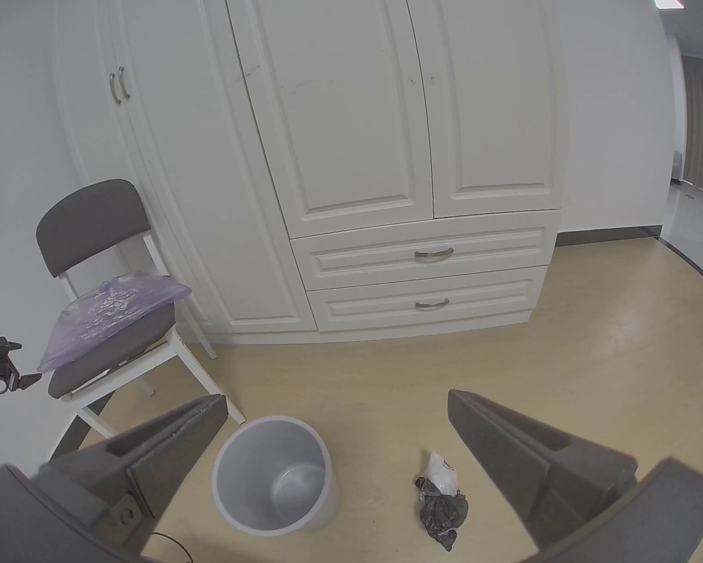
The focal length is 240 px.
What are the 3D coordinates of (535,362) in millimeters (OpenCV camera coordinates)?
(613, 267, 669)

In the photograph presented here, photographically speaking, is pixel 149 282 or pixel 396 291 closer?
pixel 149 282

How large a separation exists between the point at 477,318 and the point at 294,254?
65.5 cm

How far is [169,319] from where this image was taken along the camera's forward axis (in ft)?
1.448

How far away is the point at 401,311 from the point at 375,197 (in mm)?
384

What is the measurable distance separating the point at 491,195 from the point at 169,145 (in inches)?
34.94

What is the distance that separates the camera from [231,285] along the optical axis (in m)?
0.769

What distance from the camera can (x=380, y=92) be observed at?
17.59 inches

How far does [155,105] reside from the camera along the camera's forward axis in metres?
0.434

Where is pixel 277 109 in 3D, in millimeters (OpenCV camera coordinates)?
(-167, -403, 469)

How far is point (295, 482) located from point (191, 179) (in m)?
0.869

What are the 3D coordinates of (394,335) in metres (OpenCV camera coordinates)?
(0.160, 0.198, 0.869)

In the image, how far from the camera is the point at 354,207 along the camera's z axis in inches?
23.90

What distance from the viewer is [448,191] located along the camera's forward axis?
56.7cm

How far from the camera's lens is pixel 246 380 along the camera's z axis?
805mm

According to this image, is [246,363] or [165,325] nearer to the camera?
[165,325]

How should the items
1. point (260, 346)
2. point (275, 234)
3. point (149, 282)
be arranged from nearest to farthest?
point (149, 282) → point (275, 234) → point (260, 346)

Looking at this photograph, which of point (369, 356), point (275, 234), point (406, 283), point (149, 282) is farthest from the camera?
point (369, 356)

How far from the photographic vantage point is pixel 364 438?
1.935ft

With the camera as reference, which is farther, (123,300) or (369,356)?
(369,356)

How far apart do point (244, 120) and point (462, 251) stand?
2.208ft

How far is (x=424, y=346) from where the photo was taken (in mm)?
827

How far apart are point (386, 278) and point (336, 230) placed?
209mm
